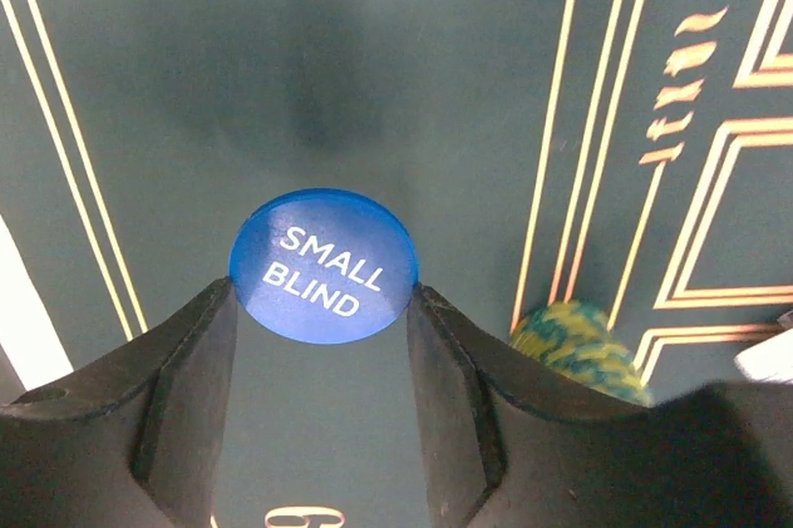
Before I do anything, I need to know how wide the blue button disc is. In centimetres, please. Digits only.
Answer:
4.7
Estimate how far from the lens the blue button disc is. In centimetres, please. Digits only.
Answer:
13.4
